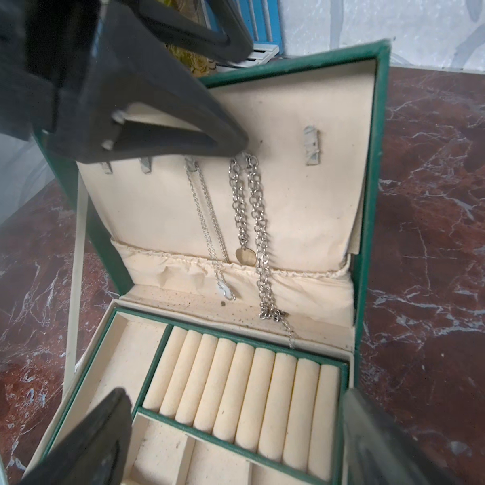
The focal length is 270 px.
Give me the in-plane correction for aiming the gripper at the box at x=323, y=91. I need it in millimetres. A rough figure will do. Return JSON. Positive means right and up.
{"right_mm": 41, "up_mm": 91}

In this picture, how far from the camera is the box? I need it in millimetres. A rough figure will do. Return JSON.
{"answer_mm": 130}

